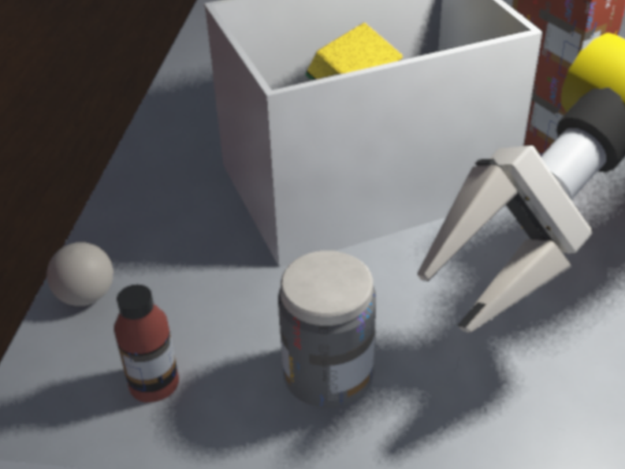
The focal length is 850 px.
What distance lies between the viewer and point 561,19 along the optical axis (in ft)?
2.922

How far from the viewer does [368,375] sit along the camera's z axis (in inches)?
30.96

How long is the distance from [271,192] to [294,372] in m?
0.197

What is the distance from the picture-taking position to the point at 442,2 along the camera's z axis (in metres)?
1.032

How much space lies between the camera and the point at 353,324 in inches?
28.43

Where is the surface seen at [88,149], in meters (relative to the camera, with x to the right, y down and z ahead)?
(-0.593, -0.225, 2.290)

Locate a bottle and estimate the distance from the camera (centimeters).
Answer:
(145, 345), 75.1 centimeters

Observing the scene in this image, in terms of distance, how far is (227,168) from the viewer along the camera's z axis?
1.052 m

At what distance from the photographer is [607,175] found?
103.7cm

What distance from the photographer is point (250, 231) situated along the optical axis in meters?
0.977

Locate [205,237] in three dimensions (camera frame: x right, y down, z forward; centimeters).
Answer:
(-12.0, 0.3, 97.2)

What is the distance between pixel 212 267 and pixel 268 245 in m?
0.066

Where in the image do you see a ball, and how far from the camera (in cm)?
(80, 274), 85.6 cm

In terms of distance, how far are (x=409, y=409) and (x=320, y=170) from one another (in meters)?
0.253

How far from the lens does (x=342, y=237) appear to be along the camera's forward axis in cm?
94.0

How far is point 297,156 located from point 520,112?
263 mm

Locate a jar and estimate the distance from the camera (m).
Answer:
(327, 328), 0.718 m
